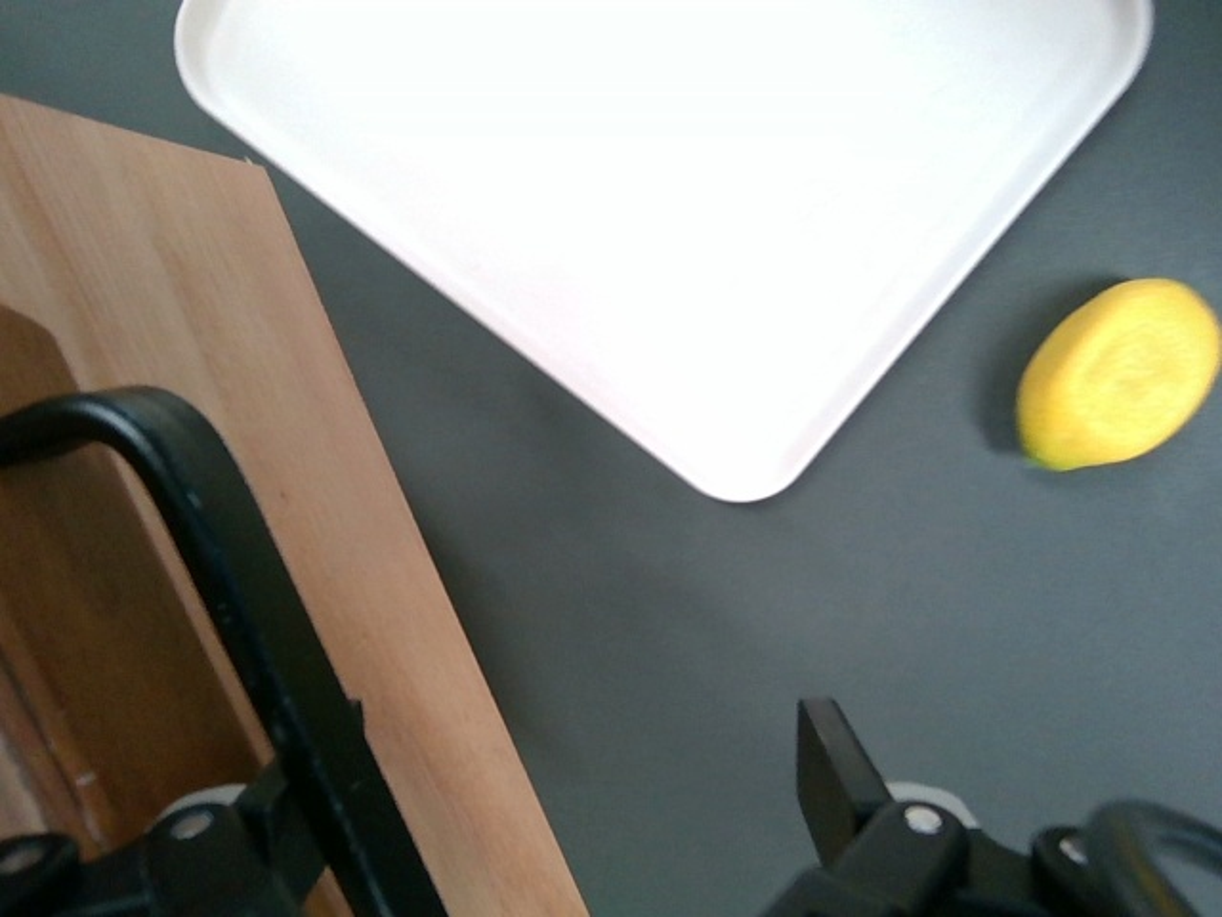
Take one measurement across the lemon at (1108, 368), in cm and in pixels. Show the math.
Real size ≈ 6.1 cm
Edges: (1068, 318), (1165, 440)
Size in the image = √((1165 - 1068)² + (440 - 318)²) = 156 px
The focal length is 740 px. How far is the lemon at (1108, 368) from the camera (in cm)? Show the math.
Depth = focal length · real size / size in the image = 740 · 6.1 / 156 = 28.9 cm
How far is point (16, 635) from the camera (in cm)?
11.8
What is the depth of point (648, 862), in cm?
43.4
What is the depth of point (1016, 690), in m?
0.363
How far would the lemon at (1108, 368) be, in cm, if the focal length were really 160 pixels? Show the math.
Depth = focal length · real size / size in the image = 160 · 6.1 / 156 = 6.3 cm
